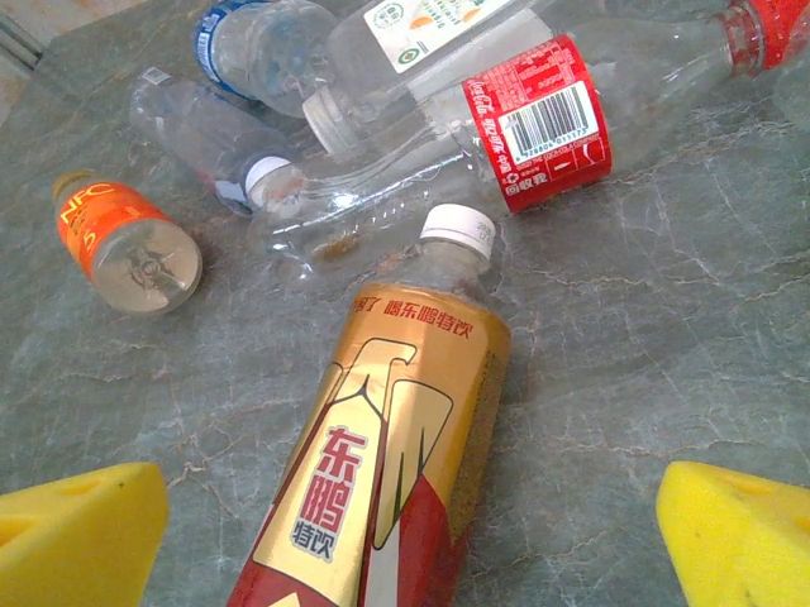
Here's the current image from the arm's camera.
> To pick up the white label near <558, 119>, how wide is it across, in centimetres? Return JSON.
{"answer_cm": 2.0}
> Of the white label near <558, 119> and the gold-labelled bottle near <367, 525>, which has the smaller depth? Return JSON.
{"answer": "gold-labelled bottle"}
